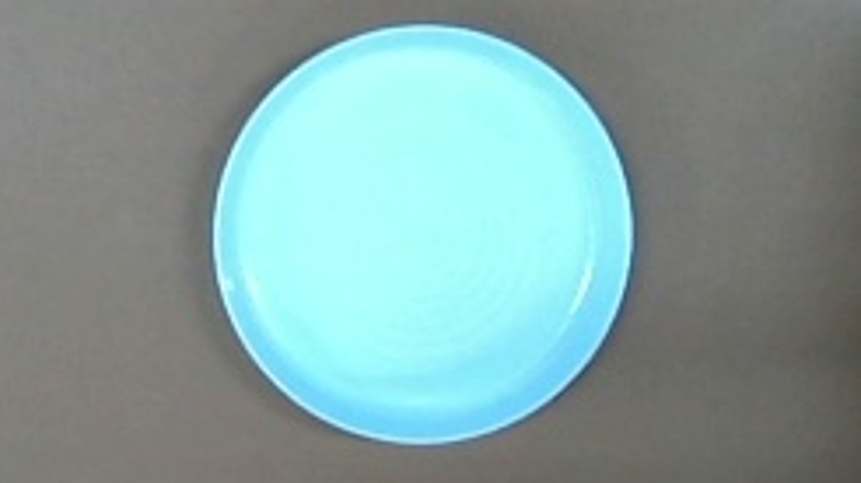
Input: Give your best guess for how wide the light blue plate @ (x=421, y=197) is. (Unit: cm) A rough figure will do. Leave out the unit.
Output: 19
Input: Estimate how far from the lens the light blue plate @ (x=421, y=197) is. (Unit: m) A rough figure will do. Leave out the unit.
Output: 0.62
